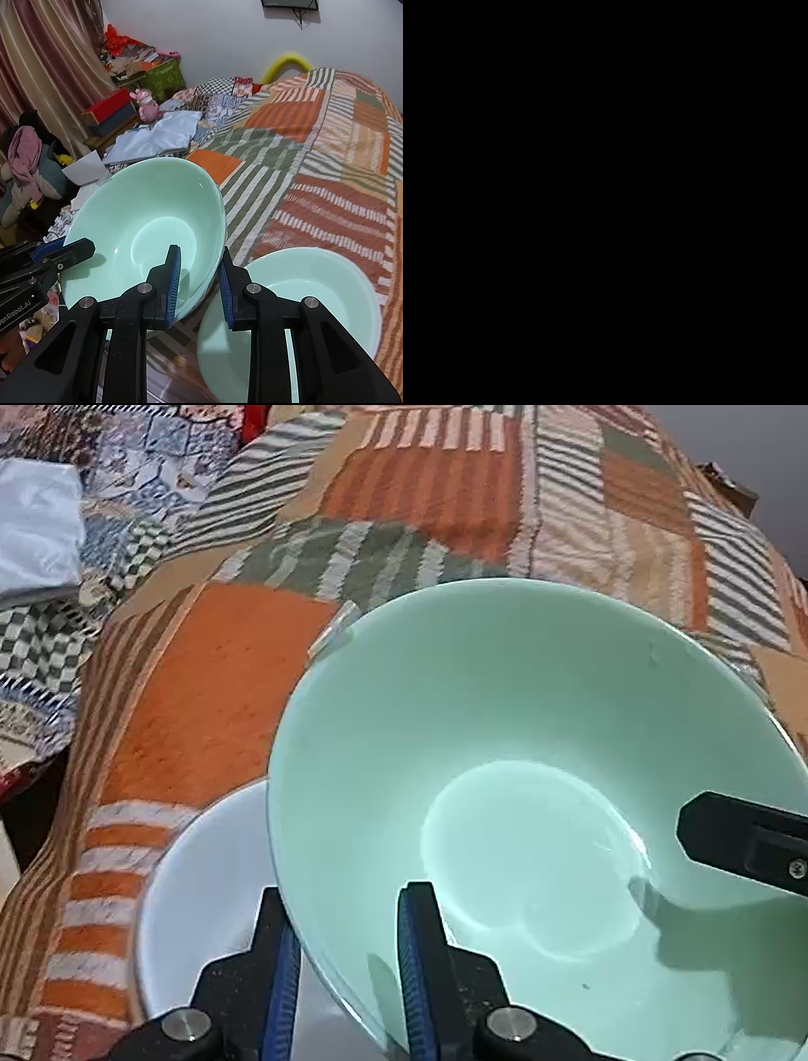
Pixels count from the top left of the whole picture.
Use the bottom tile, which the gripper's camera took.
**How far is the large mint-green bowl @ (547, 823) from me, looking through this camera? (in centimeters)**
That's 18.1 cm.

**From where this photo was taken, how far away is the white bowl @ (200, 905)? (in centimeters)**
Maybe 18.0 cm.

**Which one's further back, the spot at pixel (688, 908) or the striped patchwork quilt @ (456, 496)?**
The striped patchwork quilt @ (456, 496).

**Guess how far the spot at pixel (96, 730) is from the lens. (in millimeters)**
It's roughly 326 mm from the lens.

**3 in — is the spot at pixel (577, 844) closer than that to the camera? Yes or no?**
no

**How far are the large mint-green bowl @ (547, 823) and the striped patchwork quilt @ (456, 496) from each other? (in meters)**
It comes to 0.415 m.

